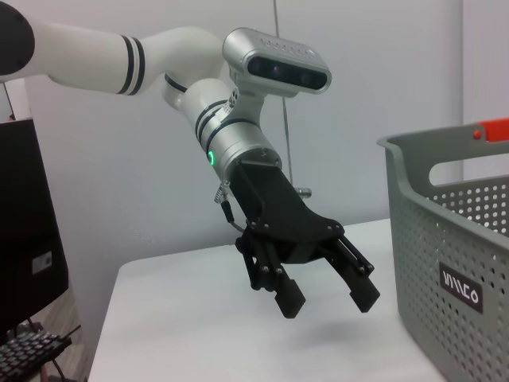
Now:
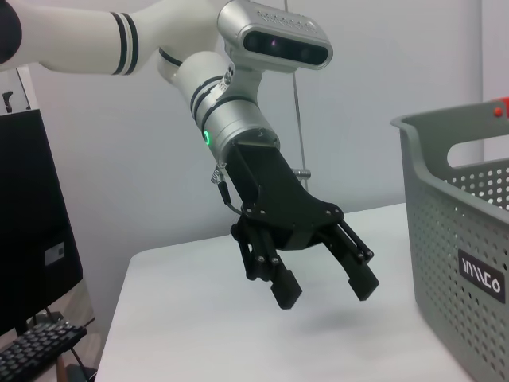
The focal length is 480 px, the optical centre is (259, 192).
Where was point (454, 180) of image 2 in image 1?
[435, 197]
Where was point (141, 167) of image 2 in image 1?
[132, 178]
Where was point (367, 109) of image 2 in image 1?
[353, 127]
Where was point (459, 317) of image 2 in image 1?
[439, 327]
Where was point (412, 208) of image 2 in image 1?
[396, 224]
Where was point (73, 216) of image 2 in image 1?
[63, 225]
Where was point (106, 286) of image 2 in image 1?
[94, 295]
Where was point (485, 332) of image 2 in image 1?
[464, 340]
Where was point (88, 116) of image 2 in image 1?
[82, 127]
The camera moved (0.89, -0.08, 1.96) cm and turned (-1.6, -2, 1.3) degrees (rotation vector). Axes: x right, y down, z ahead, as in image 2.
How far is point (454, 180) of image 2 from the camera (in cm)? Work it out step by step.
Match in image 1: (435, 197)
Lens distortion: small
Without the rotation = (435, 197) rotated by (1.6, 2, -1.3) degrees = (454, 179)
Disparity in y = 179 − 180 = -1 px, too small to triangulate
Depth ≈ 48.3 cm
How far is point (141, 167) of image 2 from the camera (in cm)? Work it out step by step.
Match in image 1: (132, 178)
Lens distortion: small
Without the rotation = (132, 178) rotated by (1.6, 2, -1.3) degrees = (149, 167)
Disparity in x = 149 − 141 = 8 px, too small to triangulate
Depth ≈ 75.1 cm
